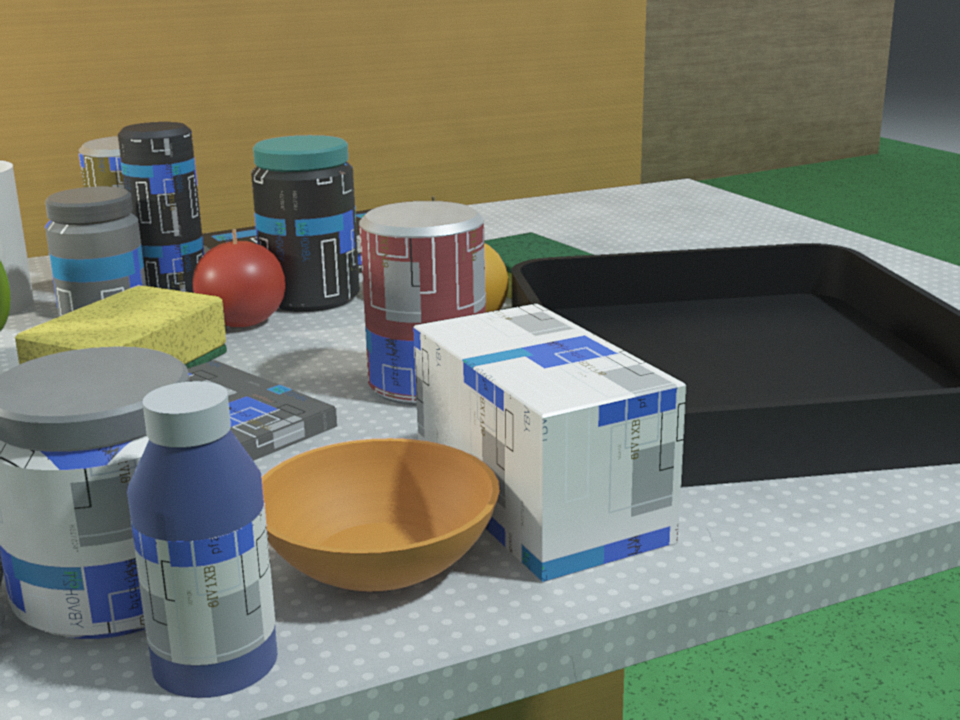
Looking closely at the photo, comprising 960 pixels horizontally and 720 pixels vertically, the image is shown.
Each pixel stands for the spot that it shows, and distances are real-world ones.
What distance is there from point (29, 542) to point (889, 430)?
0.42m

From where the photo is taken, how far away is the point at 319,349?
2.611 ft

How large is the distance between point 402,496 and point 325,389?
181 millimetres

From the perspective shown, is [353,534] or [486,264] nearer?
[353,534]

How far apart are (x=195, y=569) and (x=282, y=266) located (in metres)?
0.46

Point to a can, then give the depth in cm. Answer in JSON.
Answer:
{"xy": [164, 200], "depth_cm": 85.3}

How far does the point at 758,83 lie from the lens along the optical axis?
5.43 metres

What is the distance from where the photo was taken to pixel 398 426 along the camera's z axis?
67.3 cm

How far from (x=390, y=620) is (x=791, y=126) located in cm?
549.7

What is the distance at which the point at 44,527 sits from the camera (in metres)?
0.45

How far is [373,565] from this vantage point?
0.47m

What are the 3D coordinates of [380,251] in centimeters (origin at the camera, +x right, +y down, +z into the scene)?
(-5.7, -6.2, 67.0)

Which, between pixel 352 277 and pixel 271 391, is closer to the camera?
pixel 271 391

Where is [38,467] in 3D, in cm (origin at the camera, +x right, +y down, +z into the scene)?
(-16.8, 4.1, 44.4)

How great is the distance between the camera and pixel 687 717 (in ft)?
5.89

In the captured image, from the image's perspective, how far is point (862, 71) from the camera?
5.74m

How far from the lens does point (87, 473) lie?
44.5 centimetres
